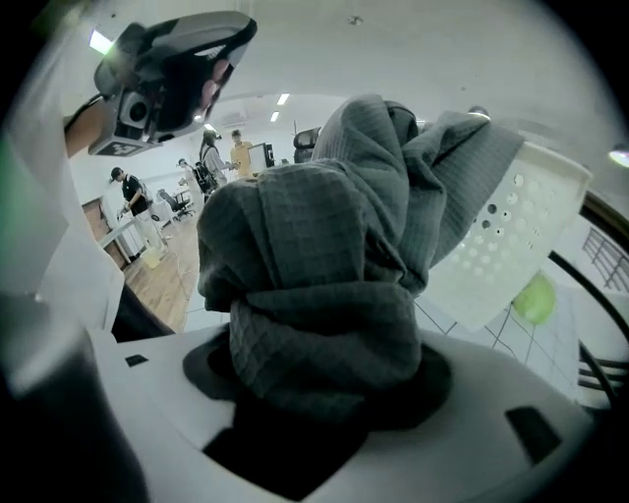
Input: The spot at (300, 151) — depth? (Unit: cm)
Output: 117.9 cm
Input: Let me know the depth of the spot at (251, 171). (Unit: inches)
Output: 80.4 in
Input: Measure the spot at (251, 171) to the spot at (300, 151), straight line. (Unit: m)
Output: 1.270 m
